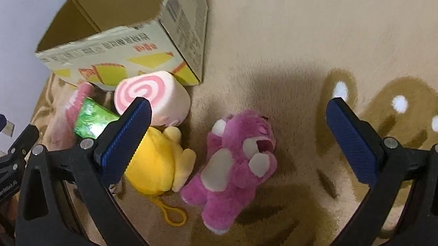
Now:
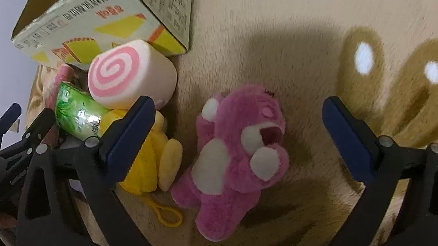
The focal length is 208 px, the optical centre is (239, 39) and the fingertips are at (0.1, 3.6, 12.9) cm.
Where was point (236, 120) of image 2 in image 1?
[239, 134]
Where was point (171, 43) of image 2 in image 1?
[189, 76]
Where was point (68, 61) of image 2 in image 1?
[90, 80]
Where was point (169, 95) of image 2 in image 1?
[184, 116]
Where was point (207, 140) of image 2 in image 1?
[215, 150]
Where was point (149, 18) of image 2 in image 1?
[176, 56]
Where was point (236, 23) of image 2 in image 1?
[240, 63]
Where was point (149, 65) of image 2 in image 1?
[173, 92]
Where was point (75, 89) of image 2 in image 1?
[98, 105]
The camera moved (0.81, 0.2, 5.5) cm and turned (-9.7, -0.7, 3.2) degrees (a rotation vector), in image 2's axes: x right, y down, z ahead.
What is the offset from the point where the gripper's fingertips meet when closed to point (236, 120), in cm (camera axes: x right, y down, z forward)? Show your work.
Match in image 1: (239, 134)
Lens distortion: too large to triangulate
Depth ≈ 12.6 cm
Right of the camera ≈ -0.2 cm
Down from the camera ≈ 5.2 cm
From the fingertips = (right, down, depth) - fingertips = (-0.2, 5.2, 12.6) - (0.1, 3.6, 12.9) = (-0.3, 1.6, -0.3) cm
If I closed now, would that point be between the fingertips? maybe
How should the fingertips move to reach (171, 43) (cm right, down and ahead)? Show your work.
Match in image 1: (189, 76)
Lens distortion: small
With the camera's turn undone = (189, 76) rotated by (9.7, 0.7, -3.2) degrees = (194, 43)
Disparity in x = 194 - 171 = 23 px
Pixels from centre = 194 - 239 = -45 px
Depth = (focal length * move right - pixels from centre * move ahead) / disparity = (208 * 0.81 - (-45) * 5.5) / 23 = (168.48 - (-247.5)) / 23 = 415.98 / 23 = 18.1 cm
Right of the camera ≈ -6.1 cm
Down from the camera ≈ 0.4 cm
From the fingertips = (right, down, depth) - fingertips = (-6.1, 0.4, 18.1) - (0.1, 3.6, 12.9) = (-6.2, -3.2, 5.2) cm
If I closed now, would that point be between the fingertips? no
